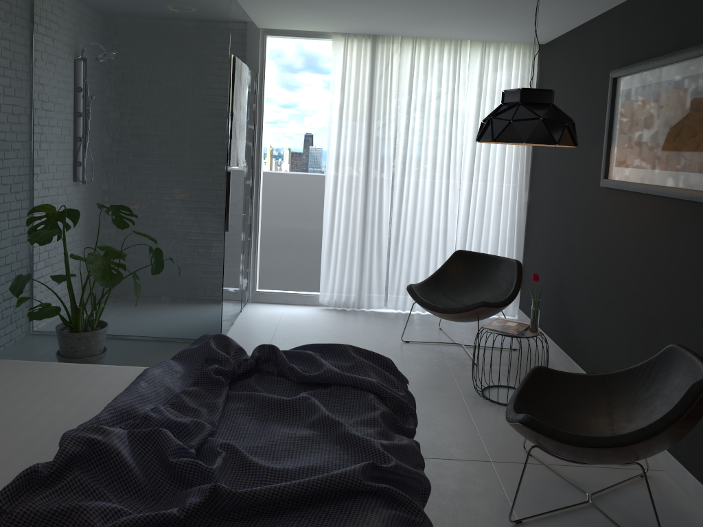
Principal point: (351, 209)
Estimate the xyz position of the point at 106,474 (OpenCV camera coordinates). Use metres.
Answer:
(-0.66, 0.72, 1.64)

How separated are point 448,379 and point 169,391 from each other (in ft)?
7.41

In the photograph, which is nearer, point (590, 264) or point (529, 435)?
point (529, 435)

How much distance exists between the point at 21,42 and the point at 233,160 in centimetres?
162

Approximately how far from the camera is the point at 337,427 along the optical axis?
6.60 ft

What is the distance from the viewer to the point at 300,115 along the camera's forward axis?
5551 mm

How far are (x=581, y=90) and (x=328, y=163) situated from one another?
221 centimetres

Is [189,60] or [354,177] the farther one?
[354,177]

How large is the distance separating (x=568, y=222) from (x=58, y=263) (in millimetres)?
3750

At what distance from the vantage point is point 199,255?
4.41 meters

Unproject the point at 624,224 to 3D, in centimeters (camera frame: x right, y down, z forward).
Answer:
(161, 9, 357)

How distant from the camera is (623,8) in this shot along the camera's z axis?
3.75 m

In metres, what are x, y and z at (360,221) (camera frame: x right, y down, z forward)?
(0.08, 0.11, 5.55)

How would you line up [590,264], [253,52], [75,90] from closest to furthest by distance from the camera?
[590,264] < [75,90] < [253,52]

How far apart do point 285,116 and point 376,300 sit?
6.18ft

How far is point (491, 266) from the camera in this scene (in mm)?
4931

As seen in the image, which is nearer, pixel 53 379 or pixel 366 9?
pixel 53 379

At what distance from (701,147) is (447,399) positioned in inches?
78.1

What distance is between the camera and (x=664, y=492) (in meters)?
2.78

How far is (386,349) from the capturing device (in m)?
4.55

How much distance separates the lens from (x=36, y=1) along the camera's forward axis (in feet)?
13.9

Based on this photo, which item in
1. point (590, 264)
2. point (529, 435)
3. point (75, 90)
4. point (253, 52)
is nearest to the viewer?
point (529, 435)

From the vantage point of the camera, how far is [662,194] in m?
3.09
